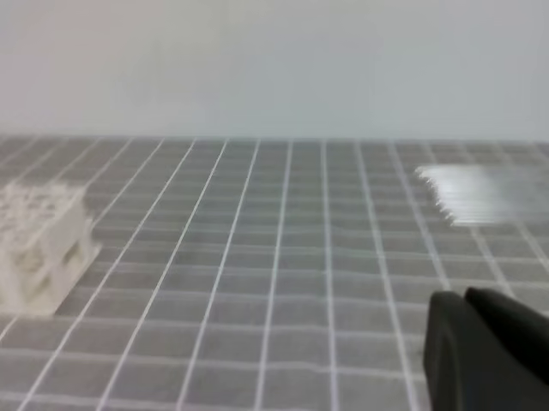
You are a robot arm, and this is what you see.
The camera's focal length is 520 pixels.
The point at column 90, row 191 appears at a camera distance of 0.598 metres.
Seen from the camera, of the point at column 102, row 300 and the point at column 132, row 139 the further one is the point at column 132, row 139.
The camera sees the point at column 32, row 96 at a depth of 0.758 metres.
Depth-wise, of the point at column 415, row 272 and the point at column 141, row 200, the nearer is the point at column 415, row 272.
